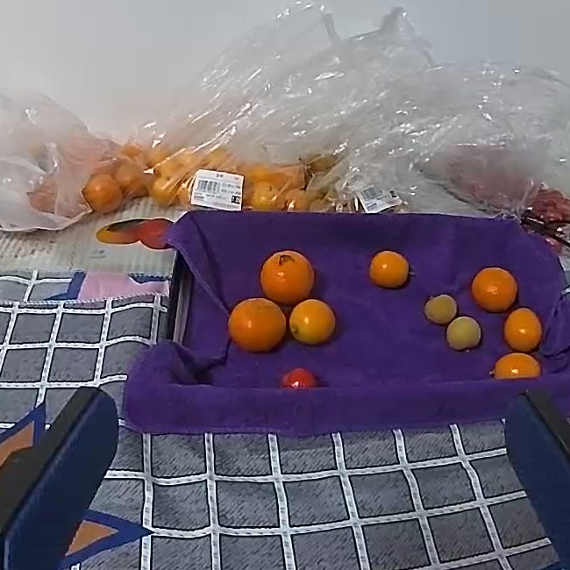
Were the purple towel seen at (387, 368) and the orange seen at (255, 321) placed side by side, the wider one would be the purple towel.
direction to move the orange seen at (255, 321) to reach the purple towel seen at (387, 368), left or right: right
